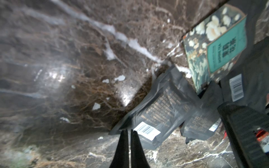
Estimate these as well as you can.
- Say the depth of pixel (159,25). A rough figure will do. Tell me briefly.
- Estimated at 7 centimeters.
- Give me the range from the camera to pixel (212,14). A rough figure will do. Tell me briefly.
- Looks like 8 centimeters.
- Is it the case that pixel (49,82) is closer to the camera than the black bag at (158,107)? (Y/N)
- Y
- What's the camera depth reading for pixel (195,50)? A rough figure will do. Tell me briefly.
- Looks like 9 centimeters.
- Which lies at a shorter distance from the camera: pixel (117,155) or pixel (114,131)? Answer in a sentence.
- I'd say pixel (117,155).
- Please determine how far apart the black bag at (158,107) and pixel (159,25) are. A rough figure will do. Tell me briefly.
- Somewhere around 7 centimeters.
- Pixel (80,159) to pixel (212,14), how far? A rough figure will do. Answer in a sentence.
- They're about 18 centimeters apart.
- Judge whether pixel (80,159) lies more than 20 centimeters away from the camera. (Y/N)
- N
